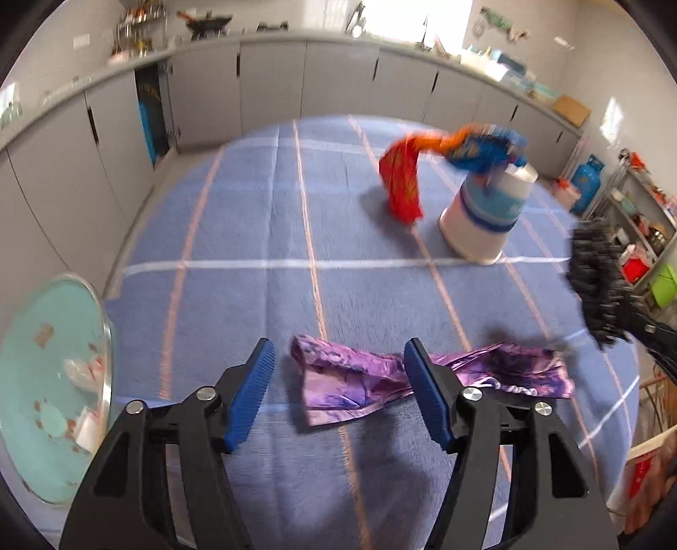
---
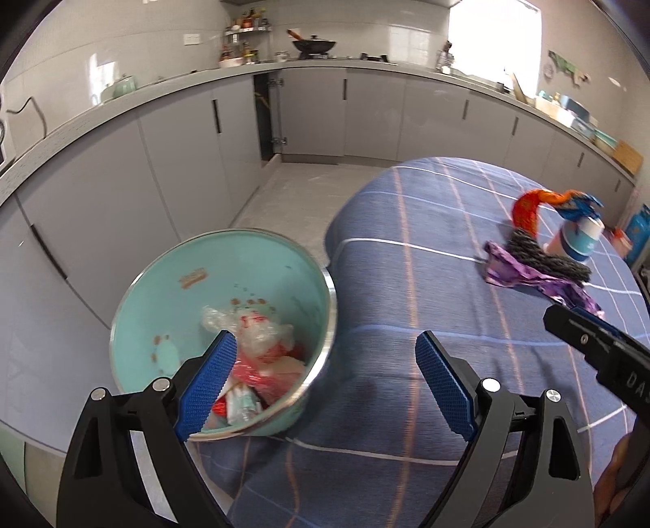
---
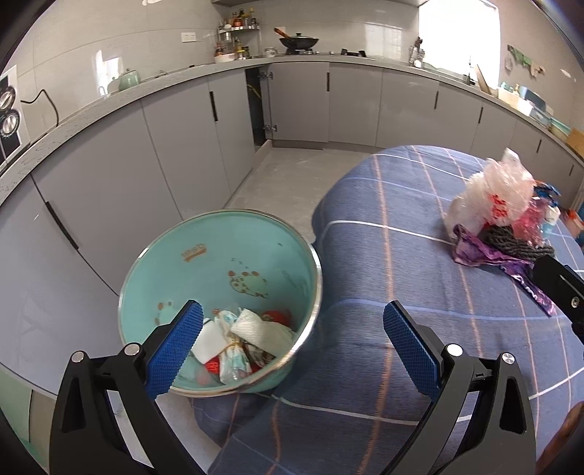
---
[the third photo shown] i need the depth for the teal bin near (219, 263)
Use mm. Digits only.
330
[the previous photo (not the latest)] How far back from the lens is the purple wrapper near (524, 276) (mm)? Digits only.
188
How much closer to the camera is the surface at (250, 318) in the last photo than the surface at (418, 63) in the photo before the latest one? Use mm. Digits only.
1108
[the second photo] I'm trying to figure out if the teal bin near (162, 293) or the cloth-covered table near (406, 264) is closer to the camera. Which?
cloth-covered table
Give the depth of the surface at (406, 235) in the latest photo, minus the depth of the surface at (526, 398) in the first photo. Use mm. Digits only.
142
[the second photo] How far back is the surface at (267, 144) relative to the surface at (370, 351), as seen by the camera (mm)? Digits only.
1457
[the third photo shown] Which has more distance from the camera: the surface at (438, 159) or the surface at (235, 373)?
surface at (438, 159)
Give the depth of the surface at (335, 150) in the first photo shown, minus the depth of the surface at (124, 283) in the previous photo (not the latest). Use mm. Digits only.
-230
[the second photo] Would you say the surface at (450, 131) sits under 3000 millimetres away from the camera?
Yes
